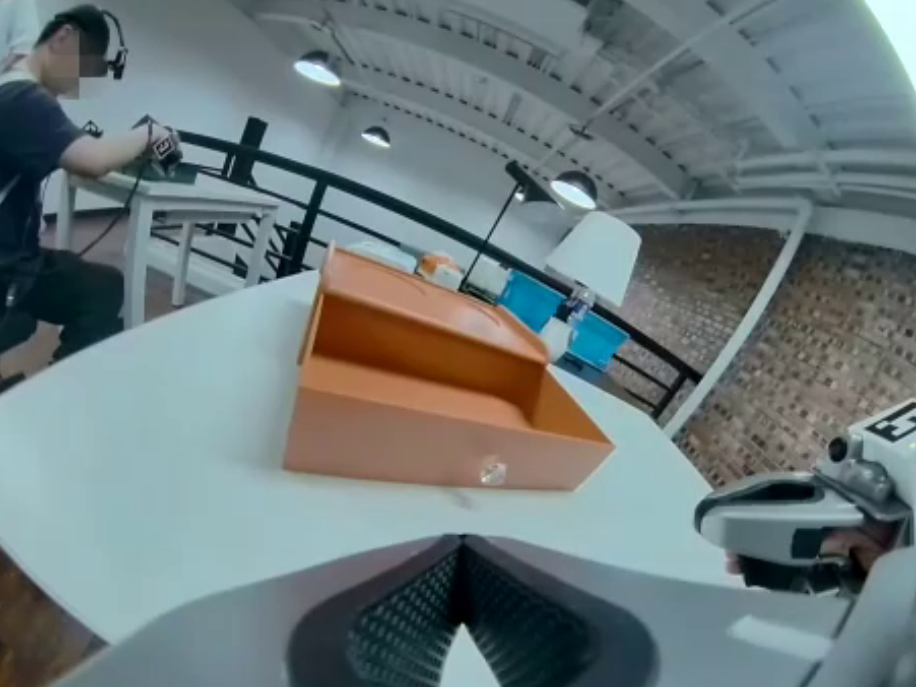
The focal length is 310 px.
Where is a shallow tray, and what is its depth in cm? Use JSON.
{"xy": [480, 399], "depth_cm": 31.4}
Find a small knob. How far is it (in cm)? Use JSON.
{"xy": [492, 470], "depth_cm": 18.7}
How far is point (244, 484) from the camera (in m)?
0.129
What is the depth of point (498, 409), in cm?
31.4
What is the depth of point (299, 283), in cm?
39.1
